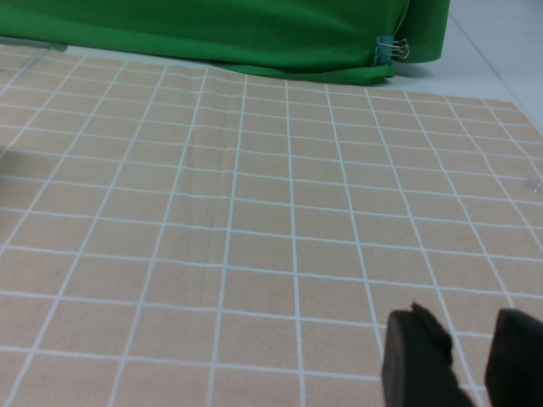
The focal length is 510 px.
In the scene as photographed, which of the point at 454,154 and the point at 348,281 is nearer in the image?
the point at 348,281

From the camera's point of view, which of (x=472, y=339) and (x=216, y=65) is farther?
(x=216, y=65)

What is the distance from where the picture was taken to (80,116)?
0.477m

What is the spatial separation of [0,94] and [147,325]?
0.325m

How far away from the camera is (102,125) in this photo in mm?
468

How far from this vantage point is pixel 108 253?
0.338 metres

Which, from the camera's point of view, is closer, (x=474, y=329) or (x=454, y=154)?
(x=474, y=329)

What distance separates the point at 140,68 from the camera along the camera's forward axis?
0.576m

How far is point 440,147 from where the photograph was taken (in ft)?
1.637

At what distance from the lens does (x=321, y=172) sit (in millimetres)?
443

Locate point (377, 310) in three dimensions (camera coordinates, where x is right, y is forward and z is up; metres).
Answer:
(0.067, 0.322, -0.067)

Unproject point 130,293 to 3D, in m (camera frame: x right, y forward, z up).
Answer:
(-0.086, 0.313, -0.055)

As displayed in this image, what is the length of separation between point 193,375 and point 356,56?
1.452 feet

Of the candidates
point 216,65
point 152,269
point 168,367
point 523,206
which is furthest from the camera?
point 216,65

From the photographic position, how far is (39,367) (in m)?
0.265

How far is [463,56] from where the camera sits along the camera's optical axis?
0.716m

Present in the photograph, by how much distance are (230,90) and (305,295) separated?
300 millimetres

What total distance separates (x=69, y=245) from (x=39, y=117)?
0.183 metres

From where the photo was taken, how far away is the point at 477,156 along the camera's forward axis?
1.620 feet

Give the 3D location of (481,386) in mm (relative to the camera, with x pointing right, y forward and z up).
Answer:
(116, 283, -101)

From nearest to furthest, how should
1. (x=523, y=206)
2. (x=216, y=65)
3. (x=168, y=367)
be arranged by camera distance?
1. (x=168, y=367)
2. (x=523, y=206)
3. (x=216, y=65)

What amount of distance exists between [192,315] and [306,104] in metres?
0.308

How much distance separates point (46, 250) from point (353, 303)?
20.1 cm
